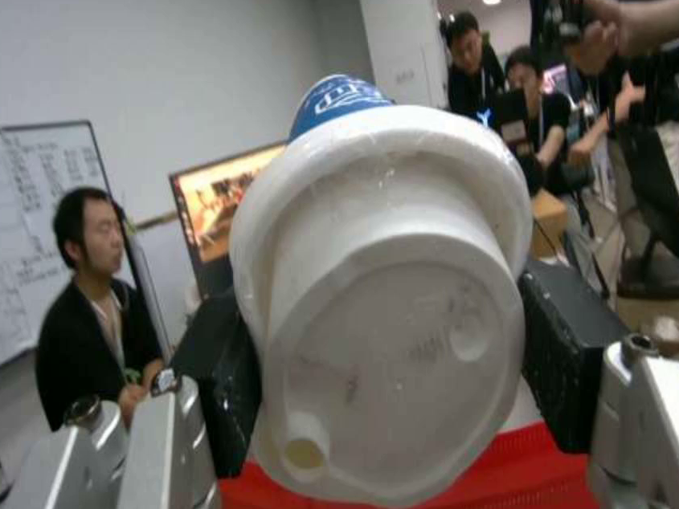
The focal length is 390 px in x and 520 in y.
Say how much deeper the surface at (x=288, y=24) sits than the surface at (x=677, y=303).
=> 4.24 meters
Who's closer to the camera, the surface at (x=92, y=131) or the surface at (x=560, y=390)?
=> the surface at (x=560, y=390)
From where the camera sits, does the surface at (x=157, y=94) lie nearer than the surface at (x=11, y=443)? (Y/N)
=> N
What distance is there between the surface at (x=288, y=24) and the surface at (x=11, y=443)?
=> 4.89 meters
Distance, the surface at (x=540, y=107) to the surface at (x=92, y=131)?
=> 2.70 meters
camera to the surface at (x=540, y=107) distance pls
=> 1.98 meters
